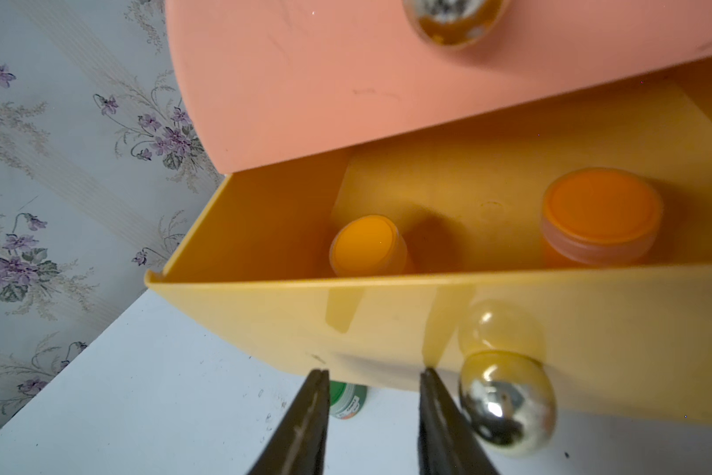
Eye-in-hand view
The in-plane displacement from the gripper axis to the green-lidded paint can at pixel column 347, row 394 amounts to 0.5 inches to the left and 4.0 inches down.
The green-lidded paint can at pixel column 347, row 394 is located 4.8 inches from the end effector's fingertips.
